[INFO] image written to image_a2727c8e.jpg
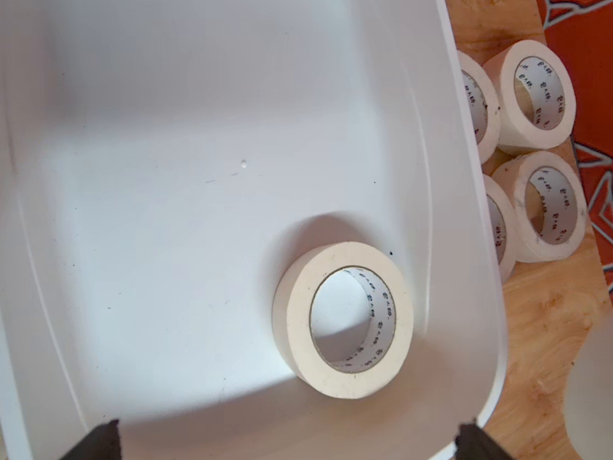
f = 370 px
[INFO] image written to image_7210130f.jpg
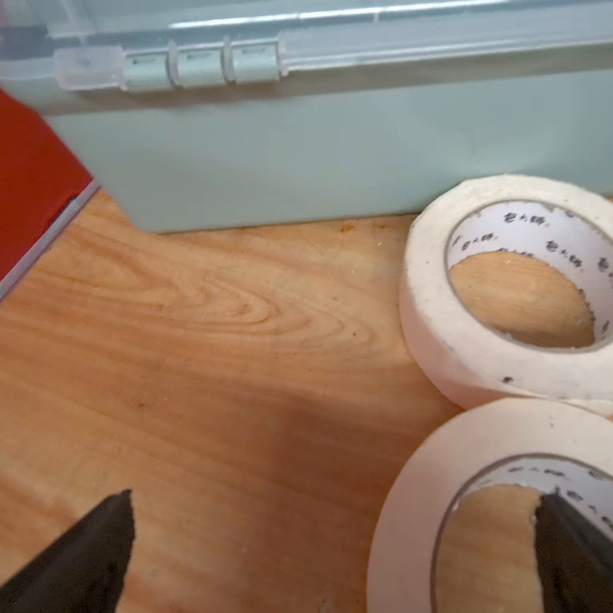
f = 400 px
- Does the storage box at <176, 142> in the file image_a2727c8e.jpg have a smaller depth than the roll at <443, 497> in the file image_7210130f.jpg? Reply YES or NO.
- NO
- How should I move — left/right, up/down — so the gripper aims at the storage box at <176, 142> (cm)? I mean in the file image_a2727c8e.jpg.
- 8.5 cm to the left; 1.4 cm up
